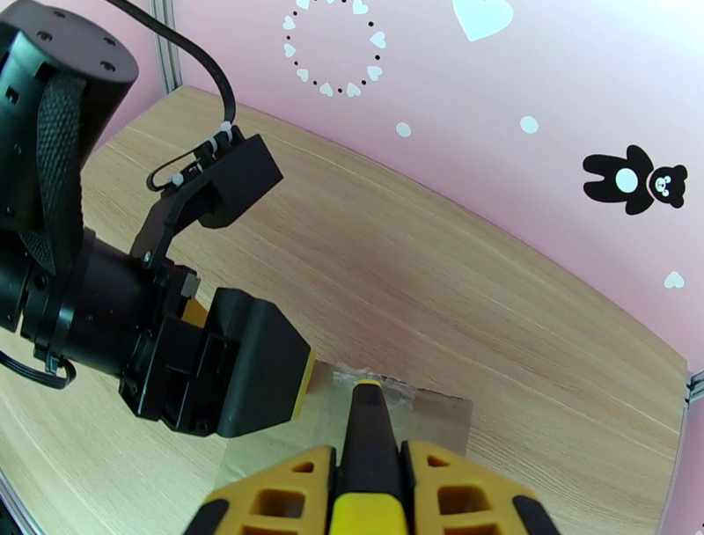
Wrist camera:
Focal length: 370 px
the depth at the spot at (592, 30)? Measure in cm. Around 24.6 centimetres.
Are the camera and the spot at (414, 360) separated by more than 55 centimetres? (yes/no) no
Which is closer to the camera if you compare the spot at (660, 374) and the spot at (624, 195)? The spot at (624, 195) is closer.
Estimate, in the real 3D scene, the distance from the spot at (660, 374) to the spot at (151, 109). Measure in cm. The distance is about 99.9 centimetres.
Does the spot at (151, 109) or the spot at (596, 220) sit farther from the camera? That would be the spot at (151, 109).
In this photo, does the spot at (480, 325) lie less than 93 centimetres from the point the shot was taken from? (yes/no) yes
